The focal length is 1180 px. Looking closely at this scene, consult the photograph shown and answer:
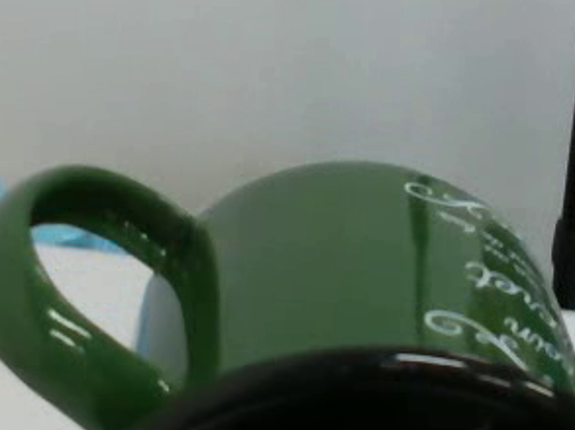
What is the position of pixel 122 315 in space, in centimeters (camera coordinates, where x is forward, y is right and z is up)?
(64.8, -8.8, -5.4)

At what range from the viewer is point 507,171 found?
41.48 inches

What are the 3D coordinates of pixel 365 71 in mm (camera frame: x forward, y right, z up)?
(1024, 67, 123)

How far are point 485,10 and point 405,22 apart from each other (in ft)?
0.222

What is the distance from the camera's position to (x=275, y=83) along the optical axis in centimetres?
105.5

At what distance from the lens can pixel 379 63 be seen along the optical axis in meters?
1.017

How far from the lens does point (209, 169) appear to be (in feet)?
3.717

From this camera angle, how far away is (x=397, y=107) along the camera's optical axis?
1.038 meters

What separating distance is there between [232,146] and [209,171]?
0.041m

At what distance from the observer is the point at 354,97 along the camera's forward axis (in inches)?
41.10

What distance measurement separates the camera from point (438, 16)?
976 millimetres

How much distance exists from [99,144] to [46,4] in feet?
0.468

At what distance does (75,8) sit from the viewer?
1059mm

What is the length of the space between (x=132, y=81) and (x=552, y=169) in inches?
15.05

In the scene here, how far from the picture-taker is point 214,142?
1.112 metres

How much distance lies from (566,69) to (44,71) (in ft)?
1.525

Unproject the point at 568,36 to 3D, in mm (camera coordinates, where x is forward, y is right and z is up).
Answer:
(957, 226, 145)
